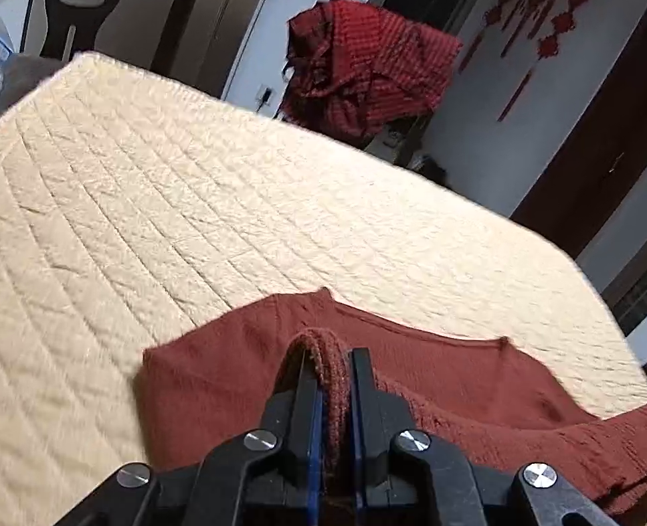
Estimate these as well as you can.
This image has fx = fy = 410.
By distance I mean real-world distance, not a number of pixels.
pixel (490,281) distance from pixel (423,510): 17.2 inches
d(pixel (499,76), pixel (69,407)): 122.0 inches
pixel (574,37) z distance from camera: 76.3 inches
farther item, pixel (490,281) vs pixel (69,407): Pixel (490,281)
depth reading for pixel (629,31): 63.2 inches
